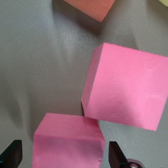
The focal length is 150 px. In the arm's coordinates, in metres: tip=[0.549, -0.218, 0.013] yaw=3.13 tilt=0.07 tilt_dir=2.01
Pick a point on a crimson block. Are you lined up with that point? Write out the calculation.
Crimson block: pixel (66, 148)
Going straight down, the gripper lands at: (65, 148)
Error right in the picture: about 0.002 m
Error up in the picture: about 0.022 m
Picture right, in the arm's axes = (cos(yaw), sin(yaw)) = (cos(3.13), sin(3.13)) = (-1.000, 0.012)
Picture up, in the arm's axes = (-sin(yaw), cos(yaw)) = (-0.012, -1.000)
Move = error right * picture right + error up * picture up = 0.002 * (-1.000, 0.012) + 0.022 * (-0.012, -1.000) = (-0.002, -0.022) m
Target = tip + move = (0.549, -0.218) + (-0.002, -0.022) = (0.547, -0.240) m
Length of the move = sqrt((-0.002)^2 + (-0.022)^2) = 0.022 m
Lined up (within 0.02 m)? 0.022 >= 0.02, so no
